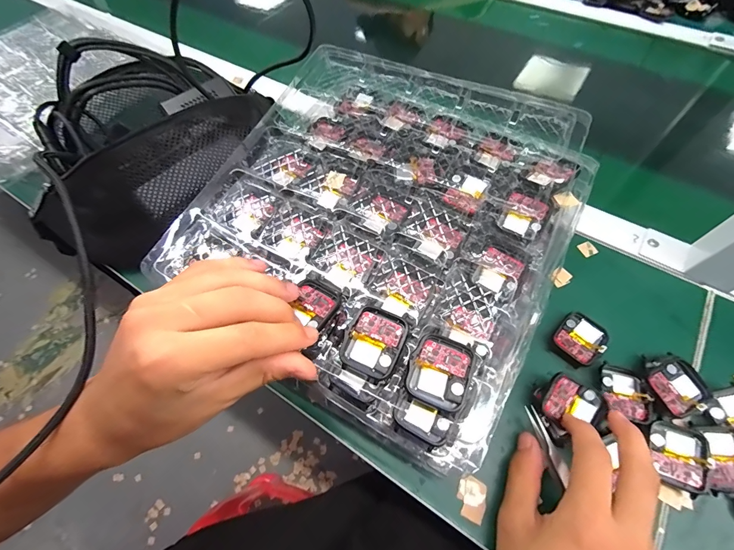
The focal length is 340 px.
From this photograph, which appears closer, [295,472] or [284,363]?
[284,363]

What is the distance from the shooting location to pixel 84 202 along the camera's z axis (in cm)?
33.6

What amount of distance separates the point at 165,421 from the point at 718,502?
1.236ft

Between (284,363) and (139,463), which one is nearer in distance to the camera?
(284,363)

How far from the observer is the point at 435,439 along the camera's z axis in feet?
0.691

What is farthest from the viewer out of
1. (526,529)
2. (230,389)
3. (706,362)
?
(706,362)

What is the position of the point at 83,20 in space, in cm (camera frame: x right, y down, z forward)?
(-45.0, -40.4, 54.1)

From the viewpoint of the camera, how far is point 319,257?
26.6 cm

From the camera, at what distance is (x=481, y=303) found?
0.238 metres

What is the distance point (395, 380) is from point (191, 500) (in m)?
0.967

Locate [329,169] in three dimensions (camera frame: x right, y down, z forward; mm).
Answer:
(-33, -94, 302)

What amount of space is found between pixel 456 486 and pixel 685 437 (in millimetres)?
176

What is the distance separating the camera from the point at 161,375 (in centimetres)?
15.9

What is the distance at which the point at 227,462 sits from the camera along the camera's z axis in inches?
36.75

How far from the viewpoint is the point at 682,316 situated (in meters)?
0.311

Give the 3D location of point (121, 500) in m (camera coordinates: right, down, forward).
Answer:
(-0.624, 0.576, 0.869)

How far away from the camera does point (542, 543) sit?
0.205m

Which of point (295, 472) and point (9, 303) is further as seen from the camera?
point (9, 303)

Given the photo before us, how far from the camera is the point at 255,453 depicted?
0.955 m

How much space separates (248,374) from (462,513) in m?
0.189

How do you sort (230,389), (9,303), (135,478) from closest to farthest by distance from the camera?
1. (230,389)
2. (135,478)
3. (9,303)

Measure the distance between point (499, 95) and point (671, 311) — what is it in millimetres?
254

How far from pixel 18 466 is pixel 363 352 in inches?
8.21
